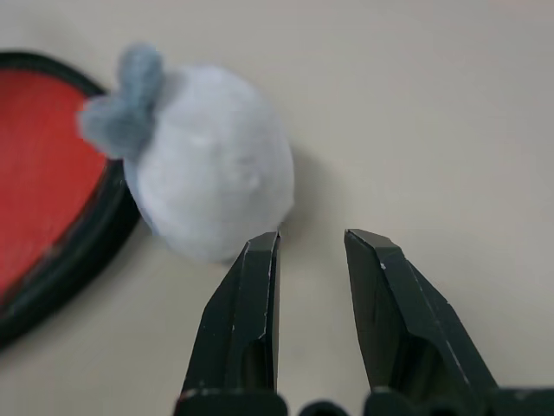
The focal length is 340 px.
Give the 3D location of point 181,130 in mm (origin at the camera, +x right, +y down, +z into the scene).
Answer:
(-34, -29, 130)

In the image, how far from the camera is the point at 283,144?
0.522ft

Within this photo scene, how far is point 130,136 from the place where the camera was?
13.0 cm

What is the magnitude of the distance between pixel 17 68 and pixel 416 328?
10.24 inches

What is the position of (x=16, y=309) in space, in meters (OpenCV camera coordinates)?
(-0.110, 0.044, 0.146)

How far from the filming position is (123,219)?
0.17 meters

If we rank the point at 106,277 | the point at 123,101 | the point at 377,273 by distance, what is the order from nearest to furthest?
the point at 377,273
the point at 123,101
the point at 106,277

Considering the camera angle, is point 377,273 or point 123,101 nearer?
point 377,273

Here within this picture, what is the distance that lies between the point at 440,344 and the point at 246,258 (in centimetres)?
4.2

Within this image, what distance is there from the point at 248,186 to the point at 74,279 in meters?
0.09

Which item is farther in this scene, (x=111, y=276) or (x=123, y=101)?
(x=111, y=276)

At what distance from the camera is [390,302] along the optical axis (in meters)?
0.07

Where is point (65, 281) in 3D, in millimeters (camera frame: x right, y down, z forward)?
(-94, 33, 154)

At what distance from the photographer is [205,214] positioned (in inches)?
5.35

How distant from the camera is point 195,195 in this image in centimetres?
13.2

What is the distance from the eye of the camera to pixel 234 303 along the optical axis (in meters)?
0.07

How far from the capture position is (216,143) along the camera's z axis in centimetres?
13.1

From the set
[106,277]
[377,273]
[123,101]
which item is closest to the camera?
[377,273]

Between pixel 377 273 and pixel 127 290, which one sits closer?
pixel 377 273

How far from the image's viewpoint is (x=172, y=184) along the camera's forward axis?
5.17 inches

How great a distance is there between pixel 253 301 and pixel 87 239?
0.13m

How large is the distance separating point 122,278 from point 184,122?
9.1cm
